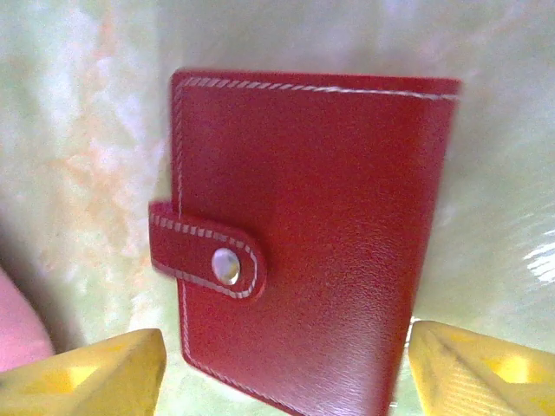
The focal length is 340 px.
> As seen in the photo, which lies farther from the camera: the spot at pixel (x=309, y=37) or the spot at pixel (x=126, y=298)?
The spot at pixel (x=126, y=298).
> Of the spot at pixel (x=326, y=381) and the spot at pixel (x=536, y=357), which lies nearer to the camera?
The spot at pixel (x=536, y=357).
> does the camera sit more than 200 mm from the spot at pixel (x=463, y=75)
No.
> Measure the straight-line distance from the spot at pixel (x=245, y=321) to the spot at pixel (x=309, y=37).
Around 84 mm.
> Can you measure the spot at pixel (x=536, y=357) to the spot at pixel (x=326, y=381)?
Around 55 mm.
